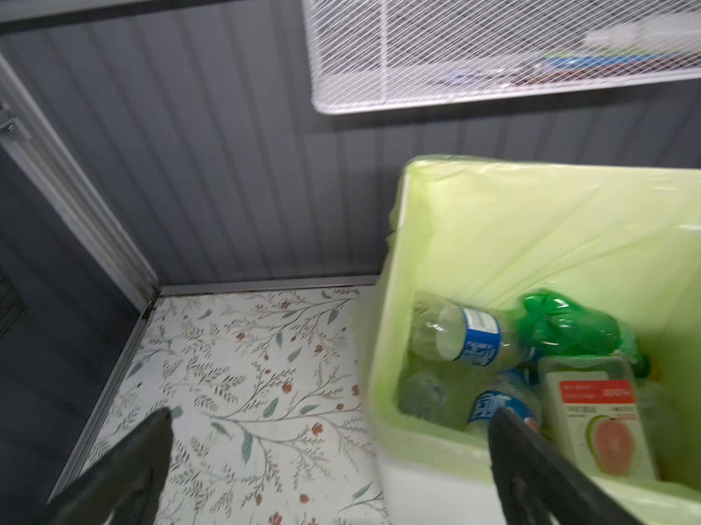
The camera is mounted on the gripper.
Prompt: If the arm jogs its gripper a bit to the right in the camera image, does that move it away from or toward the green bottle @ <563, 328>?
Response: Toward

Prompt: If the gripper closed right now aiming at the green bottle @ <563, 328>, on which side of the green bottle @ <563, 328>, from the camera's view, would the gripper close, left or right?
Response: Left

